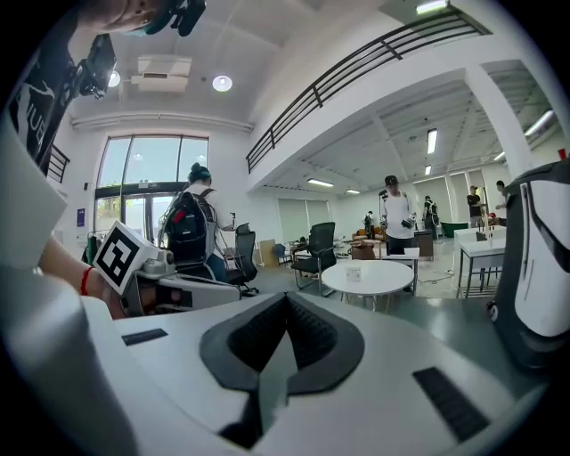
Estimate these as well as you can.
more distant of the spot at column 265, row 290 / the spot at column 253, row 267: spot at column 265, row 290
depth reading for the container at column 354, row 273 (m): 0.58
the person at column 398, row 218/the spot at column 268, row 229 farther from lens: spot at column 268, row 229
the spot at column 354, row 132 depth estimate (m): 2.12
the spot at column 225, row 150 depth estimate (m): 4.02
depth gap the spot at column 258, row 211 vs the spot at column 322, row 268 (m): 2.93
